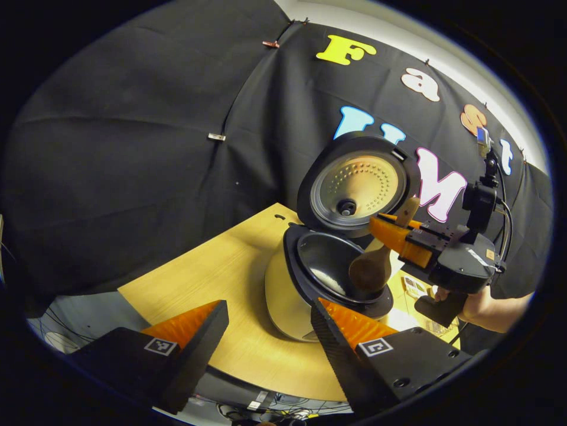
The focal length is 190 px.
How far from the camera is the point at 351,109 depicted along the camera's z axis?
0.735 m

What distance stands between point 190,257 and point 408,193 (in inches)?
19.83

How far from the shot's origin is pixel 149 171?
22.42 inches

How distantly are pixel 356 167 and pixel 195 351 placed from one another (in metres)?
0.364

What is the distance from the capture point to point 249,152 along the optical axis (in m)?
0.880

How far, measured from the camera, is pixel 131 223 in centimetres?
58.8

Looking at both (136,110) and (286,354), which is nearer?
(286,354)

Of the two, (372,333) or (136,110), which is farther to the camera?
(136,110)

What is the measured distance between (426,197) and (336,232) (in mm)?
687

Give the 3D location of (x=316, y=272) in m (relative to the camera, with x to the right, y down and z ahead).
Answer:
(0.082, 0.162, 0.431)

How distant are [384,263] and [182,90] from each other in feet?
2.761

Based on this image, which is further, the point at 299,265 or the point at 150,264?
the point at 150,264

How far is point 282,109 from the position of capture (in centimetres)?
79.2

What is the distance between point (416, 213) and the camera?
772 millimetres

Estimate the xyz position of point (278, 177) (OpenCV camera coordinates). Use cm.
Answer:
(-2.3, -19.5, 90.6)

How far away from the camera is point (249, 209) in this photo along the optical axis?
38.84 inches

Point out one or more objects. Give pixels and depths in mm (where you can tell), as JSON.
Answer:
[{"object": "table", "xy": [224, 278], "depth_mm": 371}, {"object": "rice cooker", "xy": [282, 295], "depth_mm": 266}, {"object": "wooden spoon", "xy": [372, 267]}]

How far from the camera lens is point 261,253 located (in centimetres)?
50.8
